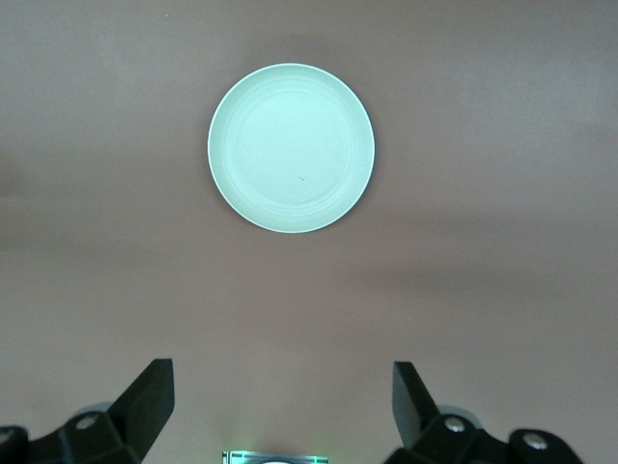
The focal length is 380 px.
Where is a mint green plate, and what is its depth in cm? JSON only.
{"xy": [291, 135], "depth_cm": 51.6}
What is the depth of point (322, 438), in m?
0.651
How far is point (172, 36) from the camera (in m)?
0.487
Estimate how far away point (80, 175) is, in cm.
53.5
